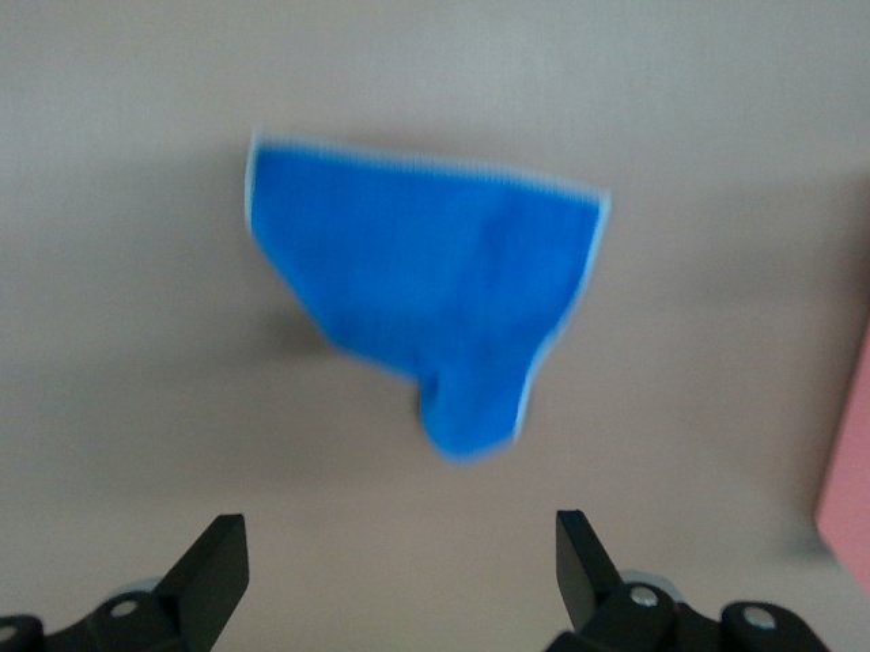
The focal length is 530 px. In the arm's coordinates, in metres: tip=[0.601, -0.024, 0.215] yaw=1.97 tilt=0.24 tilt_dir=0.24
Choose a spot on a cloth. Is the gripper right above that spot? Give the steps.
Cloth: pixel (422, 294)
Going straight down, the gripper lands at: (430, 305)
Gap right in the image ≈ -0.005 m
Gap up in the image ≈ 0.008 m
Image right, in the arm's axes = (cos(yaw), sin(yaw)) = (cos(1.97), sin(1.97)) = (-0.389, 0.921)
Image up, in the arm's axes = (-sin(yaw), cos(yaw)) = (-0.921, -0.389)
Move = gap right × image right + gap up × image up = -0.005 × (-0.389, 0.921) + 0.008 × (-0.921, -0.389) = (-0.005, -0.008) m
Target = tip + move = (0.601, -0.024) + (-0.005, -0.008) = (0.596, -0.032) m
Distance to move = √((-0.005)² + (-0.008)²) = 0.009 m
Lined up (within 0.02 m)? 0.009 < 0.02, so yes
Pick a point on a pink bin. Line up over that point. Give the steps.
Pink bin: pixel (848, 474)
Going straight down, the gripper lands at: (430, 305)
Gap right in the image ≈ 0.314 m
Gap up in the image ≈ -0.133 m
Image right, in the arm's axes = (cos(yaw), sin(yaw)) = (cos(1.97), sin(1.97)) = (-0.389, 0.921)
Image up, in the arm's axes = (-sin(yaw), cos(yaw)) = (-0.921, -0.389)
Move = gap right × image right + gap up × image up = 0.314 × (-0.389, 0.921) + (-0.133) × (-0.921, -0.389) = (0.000, 0.341) m
Target = tip + move = (0.601, -0.024) + (0.000, 0.341) = (0.601, 0.317) m
Distance to move = √(0.000² + 0.341²) = 0.341 m
Lined up to begin with (within 0.02 m)? 0.341 ≥ 0.02, so no
